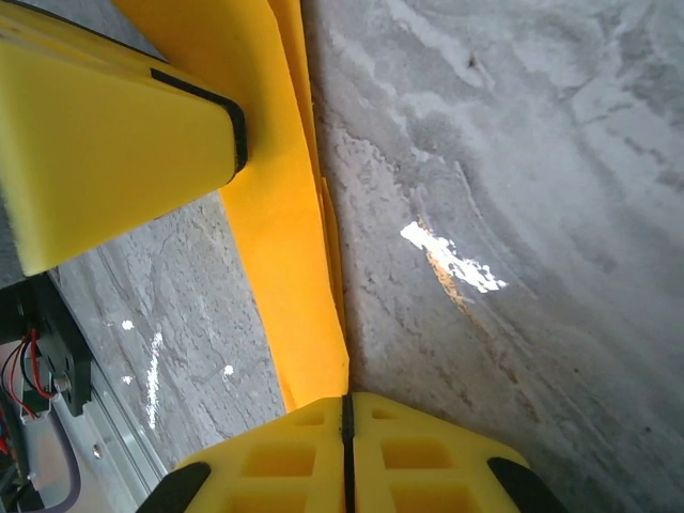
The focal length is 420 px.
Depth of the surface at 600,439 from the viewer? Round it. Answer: 6 cm.
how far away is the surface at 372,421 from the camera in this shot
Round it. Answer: 8 cm.
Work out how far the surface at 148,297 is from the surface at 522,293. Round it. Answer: 15 cm.
